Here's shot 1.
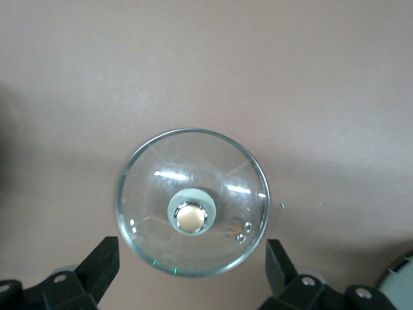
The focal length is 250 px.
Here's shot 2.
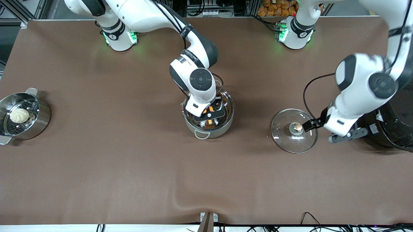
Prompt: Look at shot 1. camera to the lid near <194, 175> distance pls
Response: About 0.392 meters

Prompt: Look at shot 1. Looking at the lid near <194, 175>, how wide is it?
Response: About 0.245 meters

